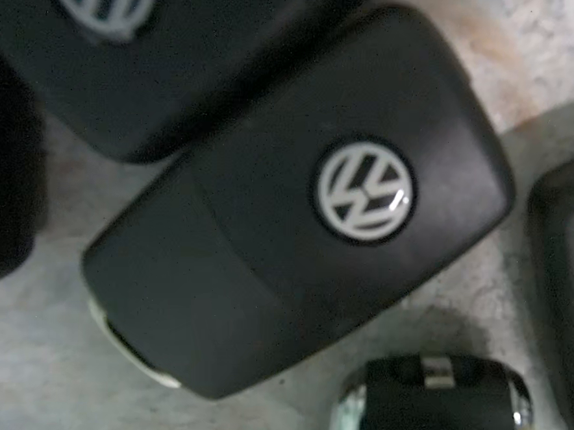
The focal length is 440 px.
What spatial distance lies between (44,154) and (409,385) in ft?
0.234

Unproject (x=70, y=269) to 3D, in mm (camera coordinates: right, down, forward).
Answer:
(-38, 10, 96)

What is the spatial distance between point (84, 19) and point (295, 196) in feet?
0.103

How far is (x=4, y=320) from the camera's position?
4.07 inches

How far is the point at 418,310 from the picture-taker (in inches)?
3.14

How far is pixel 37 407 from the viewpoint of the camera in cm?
10.9

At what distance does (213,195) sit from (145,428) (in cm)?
6.3

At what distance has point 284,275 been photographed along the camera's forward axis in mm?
67

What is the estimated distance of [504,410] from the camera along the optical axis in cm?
6.3

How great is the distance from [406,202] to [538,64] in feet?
0.103

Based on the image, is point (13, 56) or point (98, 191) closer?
point (13, 56)

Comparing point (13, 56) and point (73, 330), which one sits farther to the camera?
point (73, 330)

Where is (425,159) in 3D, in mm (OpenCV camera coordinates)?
(18, -7, 56)

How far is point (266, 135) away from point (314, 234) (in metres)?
0.014

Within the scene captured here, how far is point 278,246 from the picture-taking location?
0.216ft

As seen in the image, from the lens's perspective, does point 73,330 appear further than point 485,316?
Yes

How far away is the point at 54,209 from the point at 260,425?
5.5cm

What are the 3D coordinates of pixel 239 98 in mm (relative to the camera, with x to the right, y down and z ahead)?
(-6, -15, 66)

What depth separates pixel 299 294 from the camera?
0.222 ft

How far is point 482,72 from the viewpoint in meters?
0.065

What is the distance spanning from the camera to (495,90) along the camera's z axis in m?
0.065
